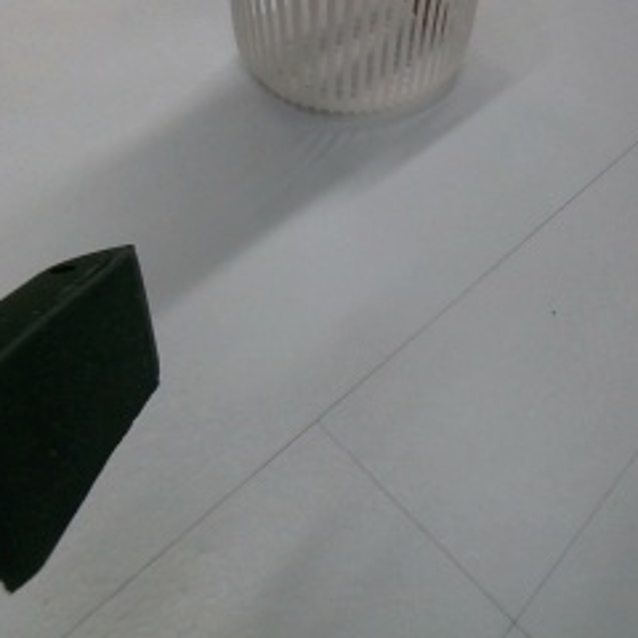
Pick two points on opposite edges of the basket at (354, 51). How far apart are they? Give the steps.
Actual span ≈ 11.2 cm
Opposite edges: (240, 57), (463, 57)
Span in pixels = 463 - 240 = 223 px
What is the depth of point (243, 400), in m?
0.208
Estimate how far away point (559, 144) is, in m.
0.304
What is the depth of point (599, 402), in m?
0.228
